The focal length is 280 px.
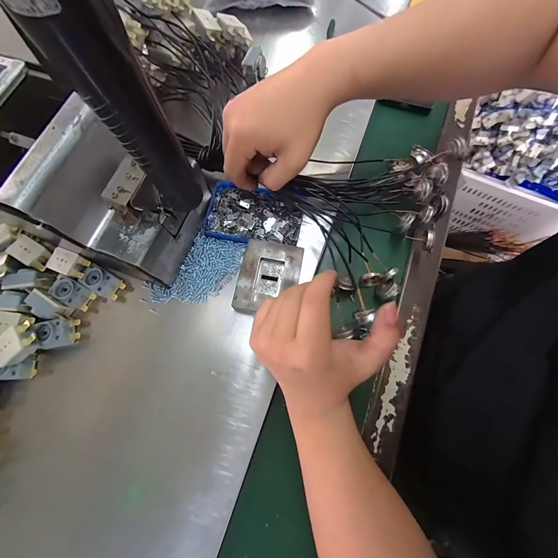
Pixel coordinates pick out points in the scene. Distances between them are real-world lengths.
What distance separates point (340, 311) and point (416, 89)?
0.245 metres

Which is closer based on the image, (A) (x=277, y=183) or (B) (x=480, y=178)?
(A) (x=277, y=183)

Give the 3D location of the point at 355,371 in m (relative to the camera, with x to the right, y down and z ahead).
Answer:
(0.056, 0.069, 0.204)

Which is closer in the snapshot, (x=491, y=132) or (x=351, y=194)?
(x=351, y=194)

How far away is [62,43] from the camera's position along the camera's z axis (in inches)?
4.66

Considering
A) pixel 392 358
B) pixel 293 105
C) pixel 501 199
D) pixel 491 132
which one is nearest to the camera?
pixel 293 105

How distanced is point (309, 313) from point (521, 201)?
107.8 cm

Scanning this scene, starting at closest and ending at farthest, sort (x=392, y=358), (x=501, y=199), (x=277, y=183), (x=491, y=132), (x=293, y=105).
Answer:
(x=293, y=105), (x=277, y=183), (x=392, y=358), (x=491, y=132), (x=501, y=199)

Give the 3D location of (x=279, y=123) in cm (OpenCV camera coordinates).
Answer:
(0.0, -13.3, 23.6)

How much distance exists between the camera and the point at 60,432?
341mm

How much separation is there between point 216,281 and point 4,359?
0.713 feet

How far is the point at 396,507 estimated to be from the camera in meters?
0.237

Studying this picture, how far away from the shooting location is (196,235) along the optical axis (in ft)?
1.091

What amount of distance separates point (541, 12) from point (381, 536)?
444 mm

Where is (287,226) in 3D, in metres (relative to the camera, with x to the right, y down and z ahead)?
(0.010, -0.063, 0.329)

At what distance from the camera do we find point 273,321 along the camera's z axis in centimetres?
21.8

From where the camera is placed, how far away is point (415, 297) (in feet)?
1.075

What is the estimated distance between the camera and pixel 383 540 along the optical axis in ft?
0.725

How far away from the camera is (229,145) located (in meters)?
0.251

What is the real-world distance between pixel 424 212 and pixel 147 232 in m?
0.295

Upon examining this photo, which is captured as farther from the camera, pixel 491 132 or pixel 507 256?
pixel 507 256

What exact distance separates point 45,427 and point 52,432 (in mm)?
10

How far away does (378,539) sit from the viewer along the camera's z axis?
22.1 cm
